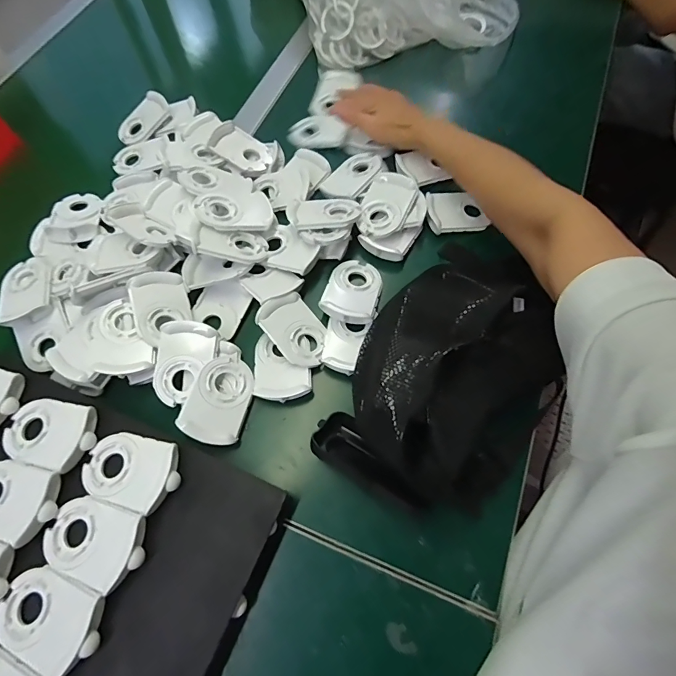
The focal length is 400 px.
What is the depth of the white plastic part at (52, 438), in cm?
35.5
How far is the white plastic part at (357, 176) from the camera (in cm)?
49.8
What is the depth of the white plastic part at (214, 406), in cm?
38.9
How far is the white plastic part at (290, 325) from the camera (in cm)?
41.5
